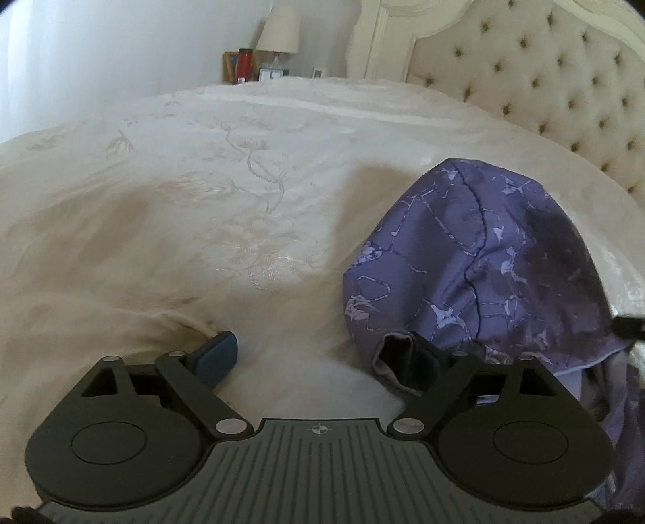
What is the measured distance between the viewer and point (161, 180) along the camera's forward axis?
0.203 metres

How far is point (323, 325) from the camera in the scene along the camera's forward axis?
0.139m

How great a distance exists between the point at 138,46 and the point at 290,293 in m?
1.183

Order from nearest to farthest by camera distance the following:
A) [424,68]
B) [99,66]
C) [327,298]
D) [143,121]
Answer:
1. [327,298]
2. [143,121]
3. [99,66]
4. [424,68]

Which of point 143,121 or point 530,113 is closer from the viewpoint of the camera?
point 143,121

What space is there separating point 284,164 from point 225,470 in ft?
0.841

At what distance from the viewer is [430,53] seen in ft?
2.817

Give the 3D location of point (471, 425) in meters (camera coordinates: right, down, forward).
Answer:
(0.035, 0.035, 0.057)

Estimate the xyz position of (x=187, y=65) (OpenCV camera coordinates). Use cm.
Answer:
(-53.2, -84.1, 93.0)

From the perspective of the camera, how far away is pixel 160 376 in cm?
8.0

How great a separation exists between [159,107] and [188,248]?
34.7 centimetres

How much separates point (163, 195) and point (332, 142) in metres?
0.221

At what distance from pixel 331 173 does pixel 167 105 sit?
311mm

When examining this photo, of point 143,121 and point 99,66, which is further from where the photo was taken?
point 99,66

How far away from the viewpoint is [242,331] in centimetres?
12.7

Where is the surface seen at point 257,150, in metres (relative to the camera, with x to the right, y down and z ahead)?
(-0.061, -0.120, 0.279)

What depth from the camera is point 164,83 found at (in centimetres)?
90.3

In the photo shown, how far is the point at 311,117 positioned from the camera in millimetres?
430

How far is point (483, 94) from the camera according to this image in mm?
835

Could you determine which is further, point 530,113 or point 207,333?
point 530,113

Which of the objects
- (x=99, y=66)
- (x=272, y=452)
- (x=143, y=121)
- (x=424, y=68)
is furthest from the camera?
(x=424, y=68)

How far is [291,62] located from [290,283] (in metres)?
1.426

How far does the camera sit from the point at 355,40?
96.6 cm
